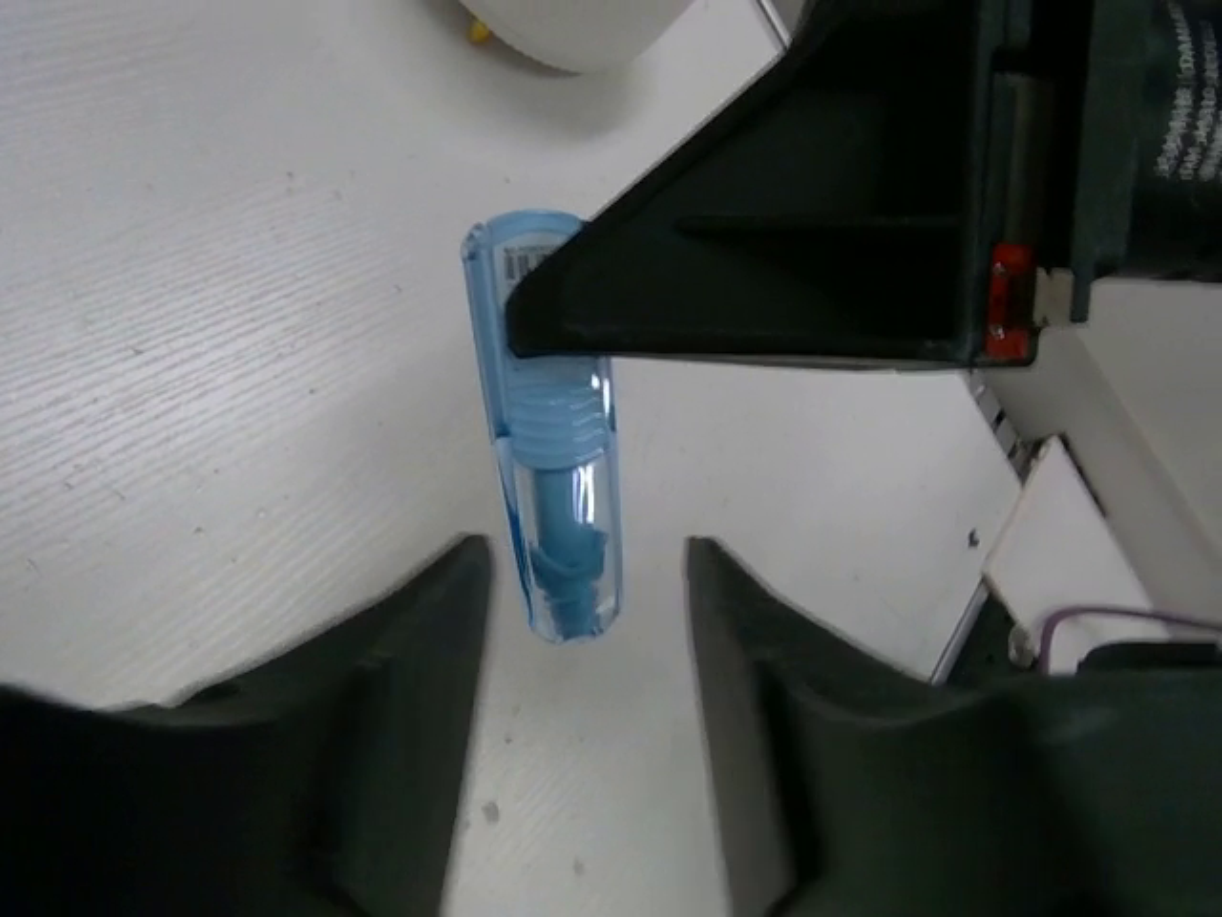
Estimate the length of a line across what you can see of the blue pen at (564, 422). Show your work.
True span ≈ 2.4 cm
Opposite edges: (492, 435), (612, 415)
Apparent span = √((612 - 492)² + (435 - 415)²) = 122 px
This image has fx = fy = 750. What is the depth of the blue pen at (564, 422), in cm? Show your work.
Distance from the camera = focal length · true span / apparent span = 750 · 2.4 / 122 = 14.8 cm
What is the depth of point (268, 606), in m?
0.254
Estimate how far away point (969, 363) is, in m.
0.130
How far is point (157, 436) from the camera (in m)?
0.247
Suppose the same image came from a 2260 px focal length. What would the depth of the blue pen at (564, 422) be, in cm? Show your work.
Distance from the camera = focal length · true span / apparent span = 2260 · 2.4 / 122 = 44.5 cm
